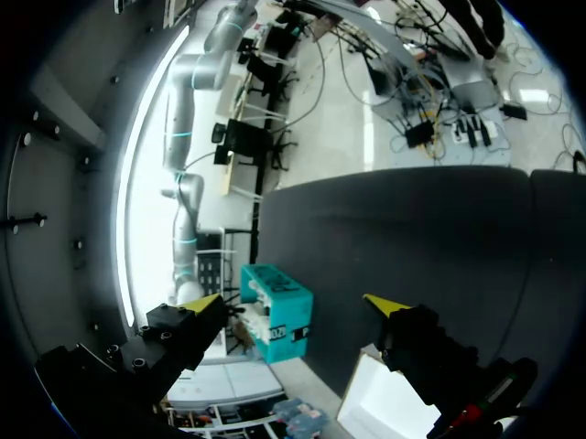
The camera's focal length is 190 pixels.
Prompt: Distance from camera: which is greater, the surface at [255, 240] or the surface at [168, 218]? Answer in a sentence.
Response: I'd go with the surface at [255, 240].

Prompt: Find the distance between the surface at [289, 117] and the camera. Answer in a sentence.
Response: I'd estimate 266 cm.

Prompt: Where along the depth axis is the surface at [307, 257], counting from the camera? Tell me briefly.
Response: Approximately 69 cm.

